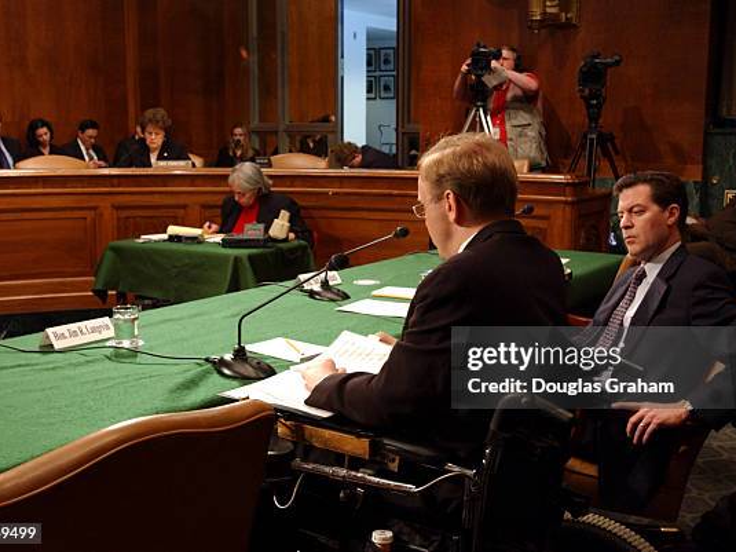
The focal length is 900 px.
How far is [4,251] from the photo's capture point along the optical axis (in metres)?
5.43

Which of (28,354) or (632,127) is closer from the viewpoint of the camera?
(28,354)

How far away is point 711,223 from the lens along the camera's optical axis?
594cm

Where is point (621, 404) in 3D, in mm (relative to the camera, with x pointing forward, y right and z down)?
(2112, 598, 302)

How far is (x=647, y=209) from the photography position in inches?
93.3

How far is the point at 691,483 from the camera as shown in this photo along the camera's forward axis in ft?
10.5

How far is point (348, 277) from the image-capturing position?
3.42 metres

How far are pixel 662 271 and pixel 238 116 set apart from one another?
8481 mm

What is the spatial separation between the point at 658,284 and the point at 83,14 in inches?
325

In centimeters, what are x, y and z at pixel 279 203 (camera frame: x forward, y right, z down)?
(512, -50, -42)

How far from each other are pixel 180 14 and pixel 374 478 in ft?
29.5

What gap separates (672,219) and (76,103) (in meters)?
8.00

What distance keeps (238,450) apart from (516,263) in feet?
2.26

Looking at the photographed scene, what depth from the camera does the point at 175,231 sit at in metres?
4.66

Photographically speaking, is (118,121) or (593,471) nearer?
(593,471)

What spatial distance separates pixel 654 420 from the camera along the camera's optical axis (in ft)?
6.56

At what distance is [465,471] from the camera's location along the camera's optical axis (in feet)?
5.25

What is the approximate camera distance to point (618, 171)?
710 centimetres

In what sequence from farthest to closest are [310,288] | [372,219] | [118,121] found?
[118,121] → [372,219] → [310,288]

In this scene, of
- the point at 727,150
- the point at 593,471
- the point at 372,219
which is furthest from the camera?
the point at 727,150

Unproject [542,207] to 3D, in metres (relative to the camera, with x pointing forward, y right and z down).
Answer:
(4.99, 0.97, -0.38)

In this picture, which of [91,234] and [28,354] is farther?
[91,234]

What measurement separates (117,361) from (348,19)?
8.44 metres
